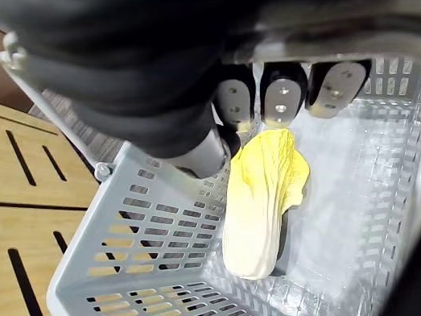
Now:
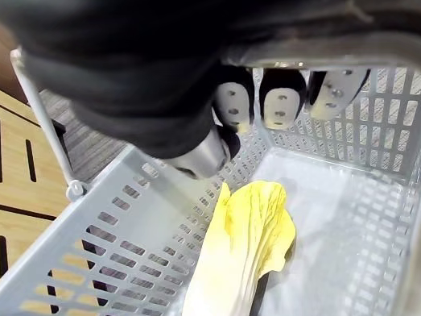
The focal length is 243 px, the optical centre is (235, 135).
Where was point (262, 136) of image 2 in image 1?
hidden
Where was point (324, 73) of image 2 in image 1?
on the gripper
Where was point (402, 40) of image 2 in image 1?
on the gripper
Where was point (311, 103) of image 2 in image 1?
on the gripper
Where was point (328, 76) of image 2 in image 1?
on the gripper
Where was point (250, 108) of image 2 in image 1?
on the gripper
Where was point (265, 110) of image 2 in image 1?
on the gripper
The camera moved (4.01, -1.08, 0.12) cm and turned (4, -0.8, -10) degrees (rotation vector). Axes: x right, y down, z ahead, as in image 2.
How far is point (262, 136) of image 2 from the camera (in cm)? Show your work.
Match in image 1: hidden, so can't triangulate
Estimated depth ≈ 35.4 cm
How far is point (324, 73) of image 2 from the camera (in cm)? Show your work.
Match in image 1: it moves with the camera, so can't triangulate
Estimated depth ≈ 8.5 cm
